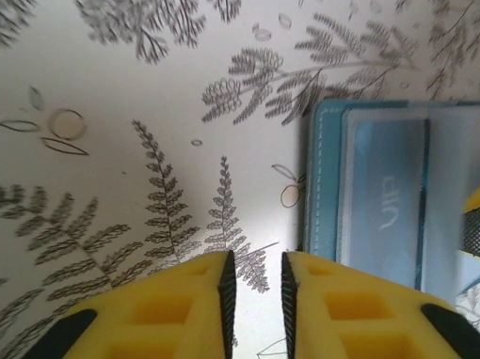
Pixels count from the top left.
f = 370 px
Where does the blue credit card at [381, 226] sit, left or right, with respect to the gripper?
Looks like right.
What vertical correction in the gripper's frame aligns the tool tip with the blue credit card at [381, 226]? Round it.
Move 2cm down.
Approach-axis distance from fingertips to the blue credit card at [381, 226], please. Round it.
Approx. 4cm.
